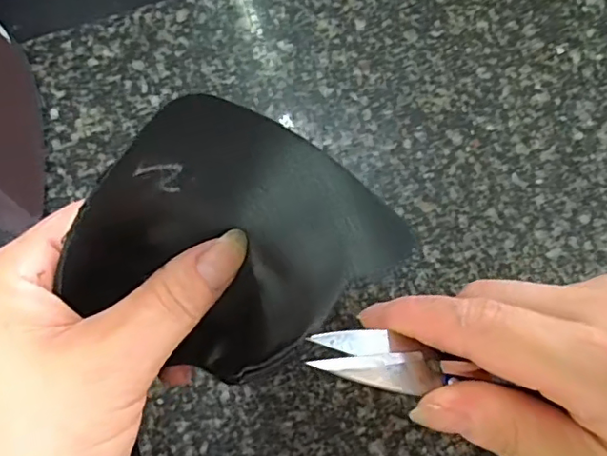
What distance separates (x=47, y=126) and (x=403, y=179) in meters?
0.189

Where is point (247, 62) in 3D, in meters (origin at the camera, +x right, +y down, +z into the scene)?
(-0.030, -0.090, 0.295)

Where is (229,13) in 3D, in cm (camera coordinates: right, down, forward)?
(-4.1, -11.8, 29.8)

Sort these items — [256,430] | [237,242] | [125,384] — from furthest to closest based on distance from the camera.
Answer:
1. [256,430]
2. [237,242]
3. [125,384]

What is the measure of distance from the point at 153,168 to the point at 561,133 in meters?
0.218

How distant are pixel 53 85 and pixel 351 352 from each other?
0.223 metres

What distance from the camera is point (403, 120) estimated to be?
0.288 meters

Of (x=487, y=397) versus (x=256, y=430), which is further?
(x=256, y=430)

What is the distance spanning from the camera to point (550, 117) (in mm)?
285

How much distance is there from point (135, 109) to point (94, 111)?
2.2 centimetres

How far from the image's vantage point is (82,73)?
0.976 feet

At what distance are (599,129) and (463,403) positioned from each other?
18.9cm

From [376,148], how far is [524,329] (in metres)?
0.147

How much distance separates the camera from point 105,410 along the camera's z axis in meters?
0.152

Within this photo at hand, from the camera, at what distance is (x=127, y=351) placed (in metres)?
0.158

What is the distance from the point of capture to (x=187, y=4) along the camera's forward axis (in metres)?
0.299

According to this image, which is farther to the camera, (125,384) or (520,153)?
(520,153)

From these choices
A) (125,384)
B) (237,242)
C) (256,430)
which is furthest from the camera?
(256,430)

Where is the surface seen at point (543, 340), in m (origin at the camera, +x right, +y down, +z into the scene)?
(0.068, 0.032, 0.158)

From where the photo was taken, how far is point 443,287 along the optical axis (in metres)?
0.277

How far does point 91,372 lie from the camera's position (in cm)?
15.1

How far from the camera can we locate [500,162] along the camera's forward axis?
0.283 metres
